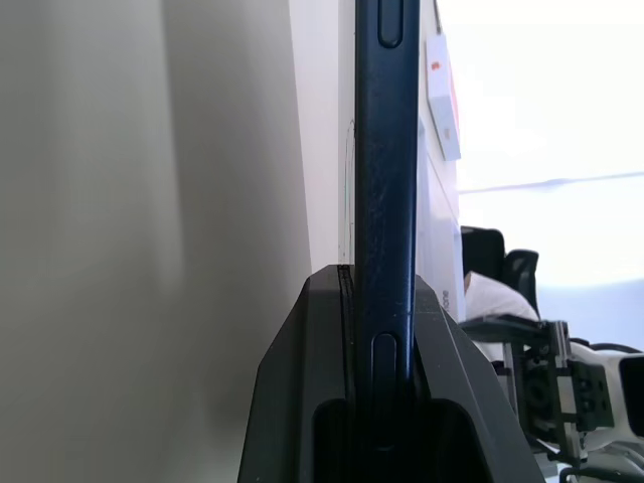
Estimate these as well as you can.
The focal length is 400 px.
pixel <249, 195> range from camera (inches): 4.6
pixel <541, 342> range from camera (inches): 9.3
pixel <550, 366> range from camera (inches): 8.9
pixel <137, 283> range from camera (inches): 3.1
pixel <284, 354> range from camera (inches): 2.6
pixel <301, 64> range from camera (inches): 6.2
